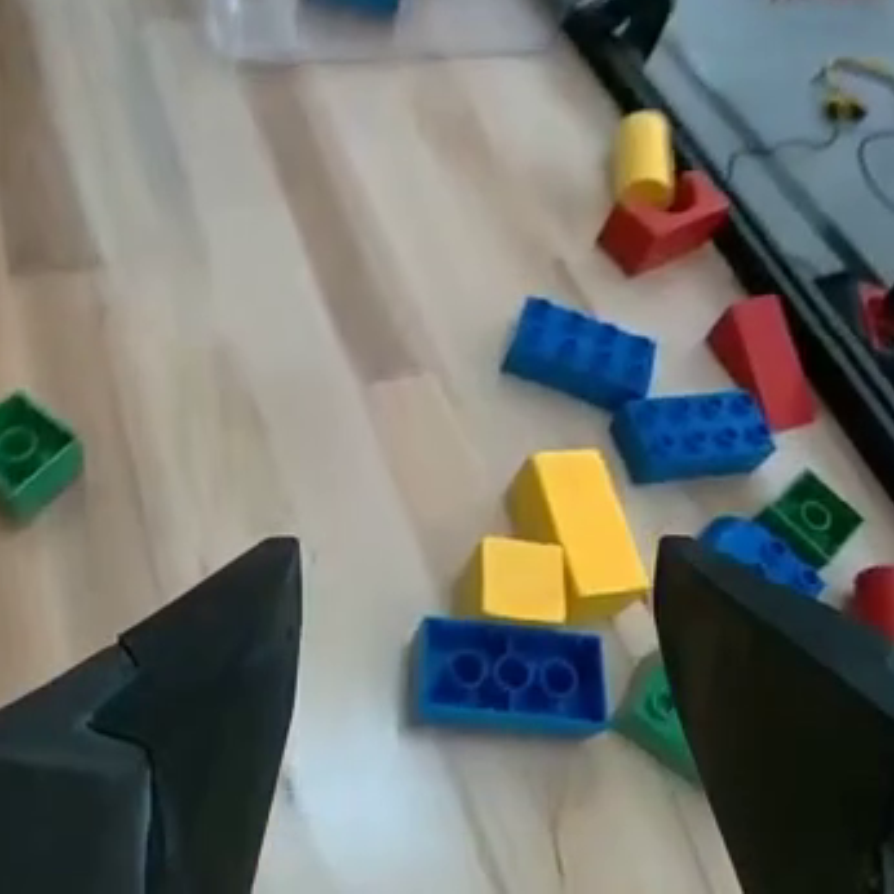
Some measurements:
Which lateral direction decreases the gripper's distance from the blue block @ x=505, y=675?
=> right
hey, in this photo is the red block @ x=753, y=347 on the left or right side of the blue block @ x=505, y=675?
=> right
Find the yellow block @ x=564, y=497 in the image. Is the red block @ x=753, y=347 to the right or left of it?
=> right
I need the yellow block @ x=564, y=497 at the small green block @ x=16, y=450. Do I move it left or right in the picture?
=> left
As seen in this image, should the gripper go down or up to line up with the blue block @ x=505, y=675?
=> down
With the small green block @ x=16, y=450 as the fixed target, is the blue block @ x=505, y=675 moved down or up in the image?
=> up
For reaching the yellow block @ x=564, y=497, does the blue block @ x=505, y=675 go up or down in the picture?
=> up
